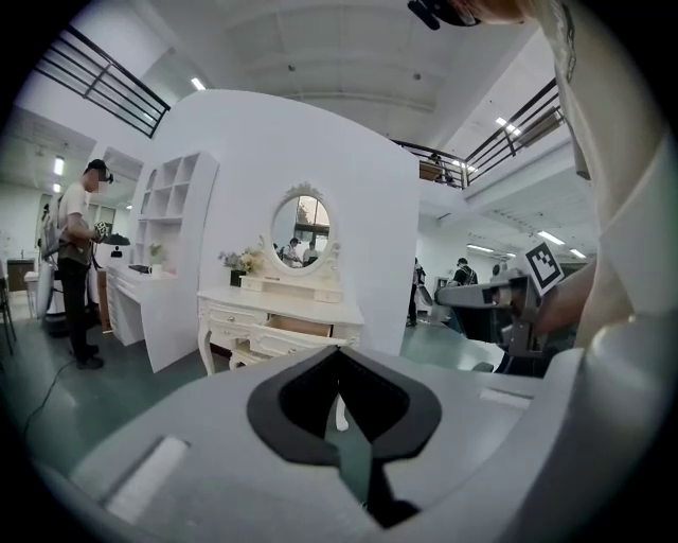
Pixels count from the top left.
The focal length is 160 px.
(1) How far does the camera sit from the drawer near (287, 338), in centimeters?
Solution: About 60.0 centimeters
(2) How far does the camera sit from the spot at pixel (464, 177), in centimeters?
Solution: About 282.3 centimeters
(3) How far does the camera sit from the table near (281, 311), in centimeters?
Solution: About 79.2 centimeters
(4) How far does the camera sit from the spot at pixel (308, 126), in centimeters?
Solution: About 121.4 centimeters
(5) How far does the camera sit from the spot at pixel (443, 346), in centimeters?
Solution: About 233.3 centimeters
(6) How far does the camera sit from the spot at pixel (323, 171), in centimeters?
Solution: About 121.5 centimeters
